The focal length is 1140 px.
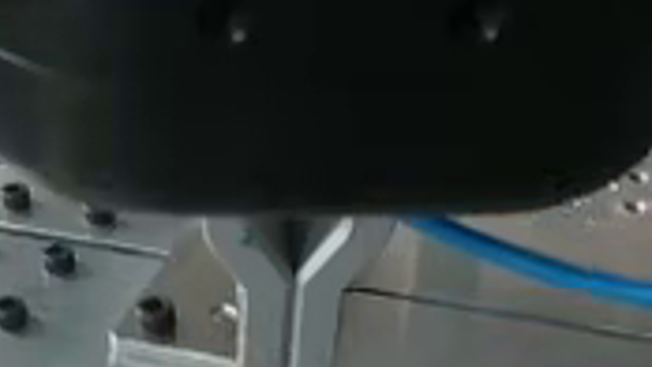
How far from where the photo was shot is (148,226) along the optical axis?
1.165ft

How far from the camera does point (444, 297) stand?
32.7 cm

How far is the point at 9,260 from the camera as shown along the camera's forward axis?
337 millimetres

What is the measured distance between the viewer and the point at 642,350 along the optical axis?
0.31 metres

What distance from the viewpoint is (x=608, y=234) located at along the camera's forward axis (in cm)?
36.0

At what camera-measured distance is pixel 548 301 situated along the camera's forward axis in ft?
1.07

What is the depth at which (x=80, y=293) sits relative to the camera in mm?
323

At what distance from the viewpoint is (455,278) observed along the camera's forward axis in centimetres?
33.5

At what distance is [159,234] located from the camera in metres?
0.35
